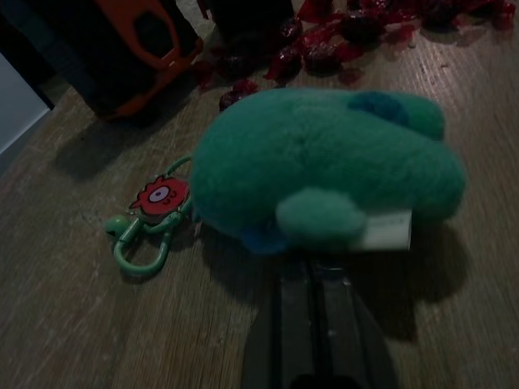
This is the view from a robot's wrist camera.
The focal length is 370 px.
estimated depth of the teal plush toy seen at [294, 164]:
0.11 m.
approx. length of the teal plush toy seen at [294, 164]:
0.08 m.
